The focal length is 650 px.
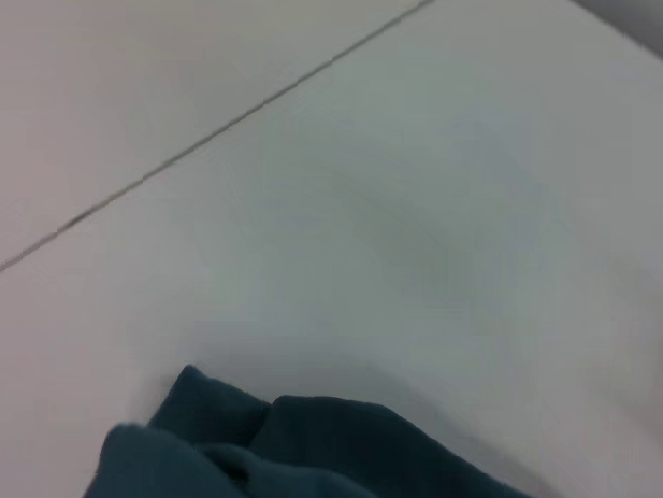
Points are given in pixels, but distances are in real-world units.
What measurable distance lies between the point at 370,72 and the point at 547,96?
0.142 metres

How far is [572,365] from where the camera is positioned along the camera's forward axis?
396 millimetres

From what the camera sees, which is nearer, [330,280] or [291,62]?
[330,280]

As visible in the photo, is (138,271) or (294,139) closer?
(138,271)

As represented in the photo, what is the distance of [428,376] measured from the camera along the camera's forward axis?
1.238 ft

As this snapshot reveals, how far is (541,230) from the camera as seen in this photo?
449mm

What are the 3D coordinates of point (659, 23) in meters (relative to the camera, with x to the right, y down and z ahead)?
(0.291, -0.201, 0.592)

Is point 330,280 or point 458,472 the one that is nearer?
point 458,472

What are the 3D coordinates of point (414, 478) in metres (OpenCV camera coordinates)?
(0.041, 0.114, 0.327)

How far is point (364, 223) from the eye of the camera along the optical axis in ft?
1.411

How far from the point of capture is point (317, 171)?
0.447 m

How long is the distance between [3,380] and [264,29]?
12.55 inches

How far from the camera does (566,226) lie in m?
0.454

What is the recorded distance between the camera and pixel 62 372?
34.8 centimetres

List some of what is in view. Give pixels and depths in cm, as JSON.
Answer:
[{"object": "shirt", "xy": [301, 455], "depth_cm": 32.8}]

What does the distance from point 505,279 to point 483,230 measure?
0.125 feet

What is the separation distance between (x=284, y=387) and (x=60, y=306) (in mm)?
133

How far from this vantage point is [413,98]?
50.0cm
